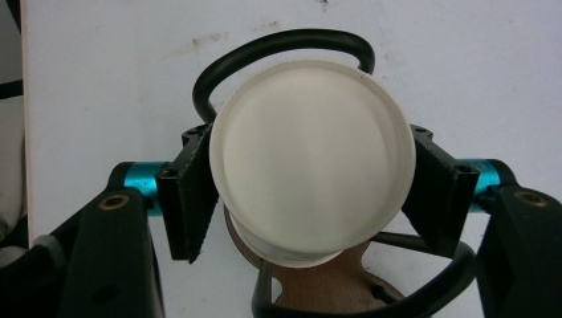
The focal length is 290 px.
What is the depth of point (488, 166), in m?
0.079
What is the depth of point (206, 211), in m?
0.088
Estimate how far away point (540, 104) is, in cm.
23.1
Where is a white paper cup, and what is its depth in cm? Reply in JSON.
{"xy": [313, 155], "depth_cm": 7.5}
